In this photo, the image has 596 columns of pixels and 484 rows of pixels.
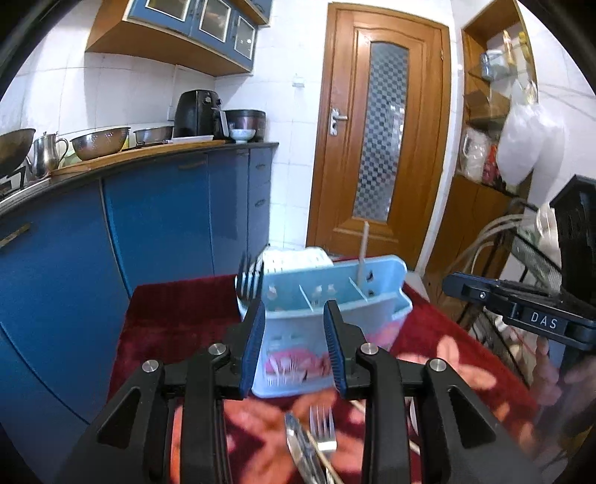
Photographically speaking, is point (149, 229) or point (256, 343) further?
point (149, 229)

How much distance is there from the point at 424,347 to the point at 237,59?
1.619 m

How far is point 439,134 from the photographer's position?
117.0 centimetres

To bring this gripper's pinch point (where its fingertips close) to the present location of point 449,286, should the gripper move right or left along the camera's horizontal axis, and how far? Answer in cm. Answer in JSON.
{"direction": "right", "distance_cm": 12.6}

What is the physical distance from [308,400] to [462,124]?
5.298ft

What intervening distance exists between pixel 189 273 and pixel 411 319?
2.529ft

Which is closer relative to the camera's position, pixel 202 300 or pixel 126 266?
pixel 202 300

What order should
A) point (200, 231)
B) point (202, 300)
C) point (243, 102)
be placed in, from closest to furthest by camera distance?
point (202, 300) < point (200, 231) < point (243, 102)

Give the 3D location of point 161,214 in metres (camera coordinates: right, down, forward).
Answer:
(-0.414, -0.105, 0.607)

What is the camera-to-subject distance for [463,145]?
986 mm

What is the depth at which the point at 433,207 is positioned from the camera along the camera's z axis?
4.563 feet

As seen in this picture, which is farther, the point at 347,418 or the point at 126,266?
the point at 126,266

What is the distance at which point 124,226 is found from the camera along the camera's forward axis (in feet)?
1.526

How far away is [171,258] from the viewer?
697 mm

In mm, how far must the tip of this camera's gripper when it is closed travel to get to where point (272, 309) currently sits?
120

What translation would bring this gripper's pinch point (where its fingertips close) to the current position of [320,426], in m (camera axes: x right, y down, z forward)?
(0.025, 0.160, 0.063)

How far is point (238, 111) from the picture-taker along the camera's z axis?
115.9 cm

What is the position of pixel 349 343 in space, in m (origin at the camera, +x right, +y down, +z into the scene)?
(0.021, 0.038, 0.086)

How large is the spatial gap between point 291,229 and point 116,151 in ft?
4.420

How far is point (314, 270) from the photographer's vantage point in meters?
0.242

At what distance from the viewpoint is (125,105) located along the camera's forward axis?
2.298 feet

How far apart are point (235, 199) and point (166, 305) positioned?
836 mm

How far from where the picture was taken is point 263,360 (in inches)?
7.78

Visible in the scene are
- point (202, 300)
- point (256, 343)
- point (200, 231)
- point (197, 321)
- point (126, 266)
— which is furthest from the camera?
point (200, 231)

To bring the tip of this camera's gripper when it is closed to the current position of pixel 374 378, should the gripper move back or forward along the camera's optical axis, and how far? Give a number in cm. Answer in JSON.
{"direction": "back", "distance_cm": 6.7}

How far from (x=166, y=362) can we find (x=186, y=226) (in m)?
0.596

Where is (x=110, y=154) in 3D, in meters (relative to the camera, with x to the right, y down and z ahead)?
(-0.554, -0.279, 0.467)
